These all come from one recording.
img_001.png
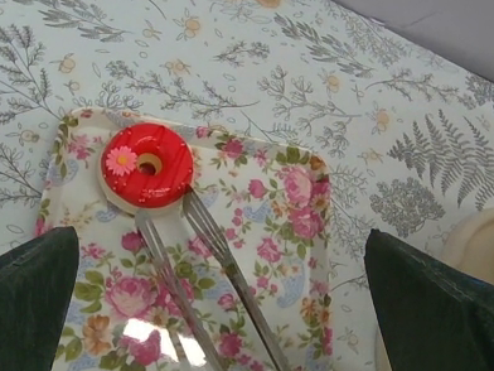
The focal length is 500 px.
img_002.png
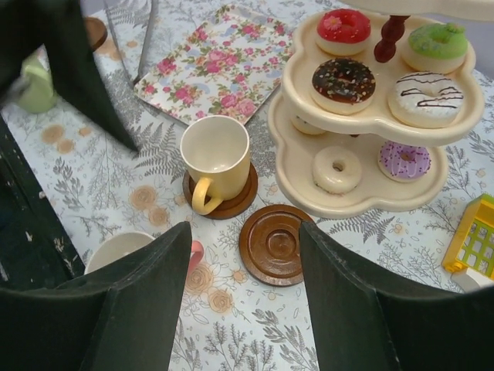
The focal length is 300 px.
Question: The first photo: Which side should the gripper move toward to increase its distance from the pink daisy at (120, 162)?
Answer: Right.

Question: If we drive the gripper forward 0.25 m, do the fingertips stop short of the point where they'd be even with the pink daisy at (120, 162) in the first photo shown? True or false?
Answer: False.

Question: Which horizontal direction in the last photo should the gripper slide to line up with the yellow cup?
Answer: Left.

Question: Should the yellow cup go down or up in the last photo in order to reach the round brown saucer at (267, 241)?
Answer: Down.

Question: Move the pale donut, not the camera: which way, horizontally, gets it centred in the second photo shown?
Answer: Left.

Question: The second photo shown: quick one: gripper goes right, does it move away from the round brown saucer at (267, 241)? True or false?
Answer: False.

